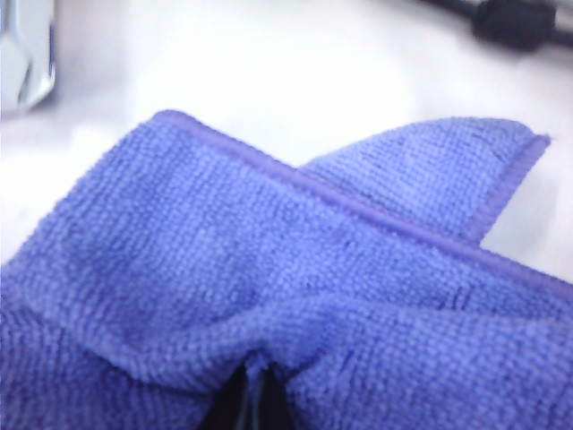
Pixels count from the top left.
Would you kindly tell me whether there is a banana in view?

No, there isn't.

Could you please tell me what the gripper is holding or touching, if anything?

The dark gripper tips at the bottom edge appear to be touching the bluish-purple cloth.

How far is the rag seen at <295, 268> from where the picture was taken? Reply in plain English.

Maybe 11.2cm.

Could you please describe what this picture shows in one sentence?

A bluish-purple cloth with a stitched purple edge lies folded on a white surface, with part of a metallic object at the upper left and a black cable at the upper right.

Okay, the spot at pixel <391, 349> versus the spot at pixel <514, 180>: which one's closer to the camera? Reply in plain English.

Looks like the spot at pixel <391, 349>.

